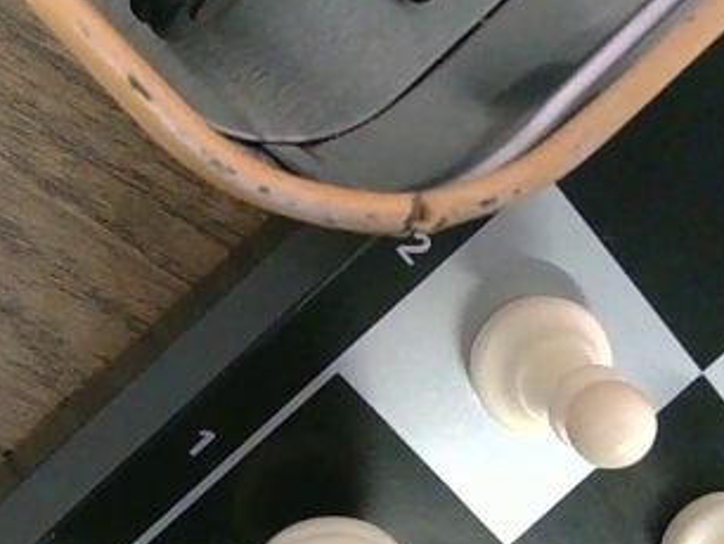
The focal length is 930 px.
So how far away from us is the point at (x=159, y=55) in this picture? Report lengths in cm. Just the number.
10.3
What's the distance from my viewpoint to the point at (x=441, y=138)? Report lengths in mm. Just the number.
101
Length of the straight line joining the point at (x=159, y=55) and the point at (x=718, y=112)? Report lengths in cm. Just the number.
6.3
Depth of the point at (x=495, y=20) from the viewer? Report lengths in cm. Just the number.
10.8
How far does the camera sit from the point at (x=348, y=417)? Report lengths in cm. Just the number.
10.4
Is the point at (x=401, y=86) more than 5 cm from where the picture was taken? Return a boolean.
true
